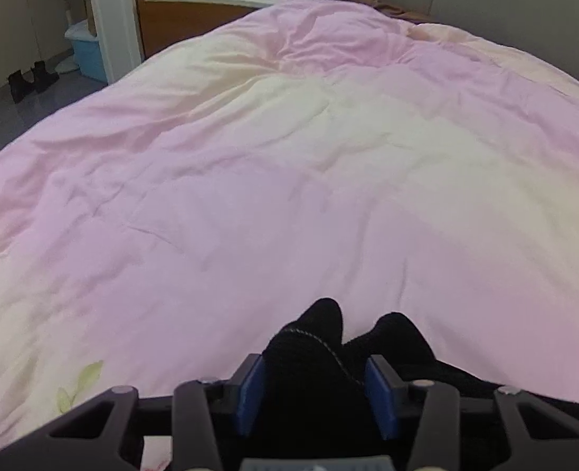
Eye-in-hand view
<question>How far is point column 566, row 26 from me, looking through this camera?</question>
<answer>25.7 inches.</answer>
<question>Depth-wise, point column 77, row 65 or point column 220, row 398: which comes first?</question>
<answer>Point column 220, row 398.</answer>
<question>Is the distance from the camera to point column 5, row 166 greater than the distance to point column 240, row 262? Answer yes or no.</question>
<answer>Yes.</answer>
<question>Point column 168, row 277 is how far from the camera?</question>
<answer>12.5 inches.</answer>
<question>Estimate how far from the lens point column 64, row 215 is.</question>
<answer>14.1 inches.</answer>
<question>Work out how far point column 220, row 398 is from point column 566, row 26.</question>
<answer>39.9 inches.</answer>
